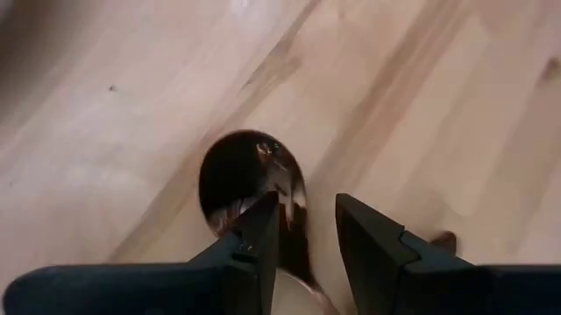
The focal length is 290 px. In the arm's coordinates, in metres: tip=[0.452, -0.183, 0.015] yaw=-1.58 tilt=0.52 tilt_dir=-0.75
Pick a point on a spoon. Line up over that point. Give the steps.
Spoon: pixel (250, 167)
Going straight down, the gripper lands at: (292, 204)
Error right in the image ≈ -0.019 m
Error up in the image ≈ 0.016 m
Image right, in the arm's axes = (cos(yaw), sin(yaw)) = (cos(-1.58), sin(-1.58)) = (-0.009, -1.000)
Image up, in the arm's axes = (-sin(yaw), cos(yaw)) = (1.000, -0.009)
Move = error right × image right + error up × image up = -0.019 × (-0.009, -1.000) + 0.016 × (1.000, -0.009) = (0.016, 0.019) m
New position = tip + move = (0.452, -0.183) + (0.016, 0.019) = (0.468, -0.164) m
Length of the move = √(0.016² + 0.019²) = 0.025 m
Lined up before the move (within 0.02 m)? 0.025 ≥ 0.02, so no
